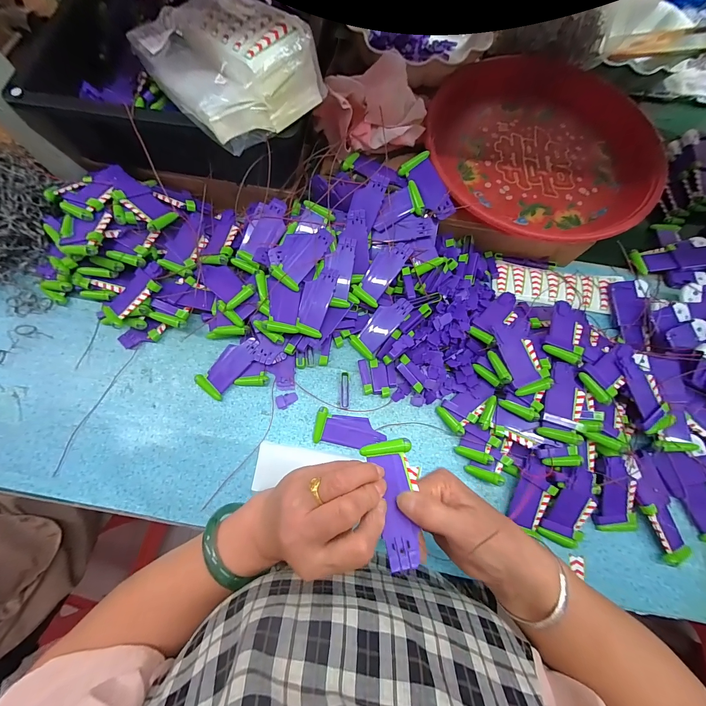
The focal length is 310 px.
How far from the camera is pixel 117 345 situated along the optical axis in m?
0.405

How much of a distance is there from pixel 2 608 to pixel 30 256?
50.7 centimetres

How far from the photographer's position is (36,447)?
1.214ft

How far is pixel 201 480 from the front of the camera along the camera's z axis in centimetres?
36.5

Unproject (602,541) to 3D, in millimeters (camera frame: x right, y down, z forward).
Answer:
(290, 219, 357)

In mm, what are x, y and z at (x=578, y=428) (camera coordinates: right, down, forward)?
(245, 82, 335)

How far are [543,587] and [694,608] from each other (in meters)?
0.284

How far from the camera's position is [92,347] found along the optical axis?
1.329 ft

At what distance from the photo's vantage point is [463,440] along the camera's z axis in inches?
14.98

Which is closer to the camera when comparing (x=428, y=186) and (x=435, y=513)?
(x=435, y=513)

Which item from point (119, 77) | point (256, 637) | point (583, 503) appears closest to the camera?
point (256, 637)

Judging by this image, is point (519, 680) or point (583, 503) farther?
point (583, 503)

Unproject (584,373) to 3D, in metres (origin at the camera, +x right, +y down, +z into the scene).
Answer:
(0.266, 0.023, 0.355)

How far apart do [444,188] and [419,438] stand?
12.33 inches

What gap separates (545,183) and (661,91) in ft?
1.468

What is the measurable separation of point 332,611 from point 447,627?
0.274 ft

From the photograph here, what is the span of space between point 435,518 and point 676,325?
42.7 centimetres

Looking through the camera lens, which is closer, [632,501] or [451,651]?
[451,651]

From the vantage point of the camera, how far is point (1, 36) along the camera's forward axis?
468 millimetres

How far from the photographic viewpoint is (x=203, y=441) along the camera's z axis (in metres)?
0.377

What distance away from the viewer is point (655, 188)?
0.391 m

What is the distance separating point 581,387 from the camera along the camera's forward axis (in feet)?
1.166

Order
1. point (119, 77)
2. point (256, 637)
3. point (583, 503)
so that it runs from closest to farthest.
1. point (256, 637)
2. point (583, 503)
3. point (119, 77)
